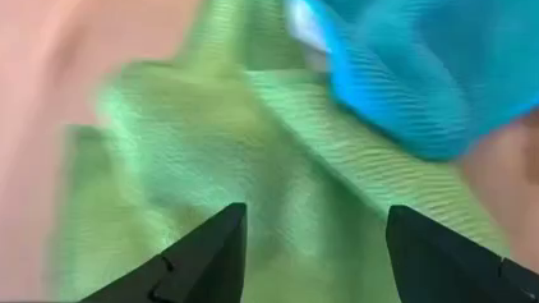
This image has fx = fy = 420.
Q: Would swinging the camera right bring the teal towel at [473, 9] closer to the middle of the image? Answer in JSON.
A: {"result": "yes"}
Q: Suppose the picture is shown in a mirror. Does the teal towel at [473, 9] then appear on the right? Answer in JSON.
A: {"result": "no"}
